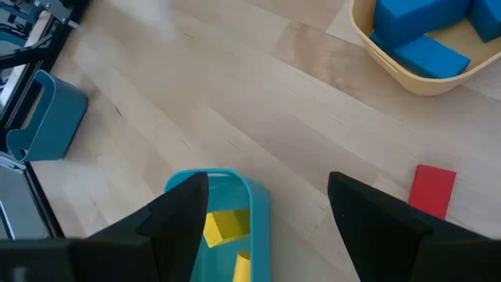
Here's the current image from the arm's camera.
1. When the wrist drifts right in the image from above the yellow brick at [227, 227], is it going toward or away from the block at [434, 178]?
toward
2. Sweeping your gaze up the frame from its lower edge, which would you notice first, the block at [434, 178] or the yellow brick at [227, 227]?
the yellow brick
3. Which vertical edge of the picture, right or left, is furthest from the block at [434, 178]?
left
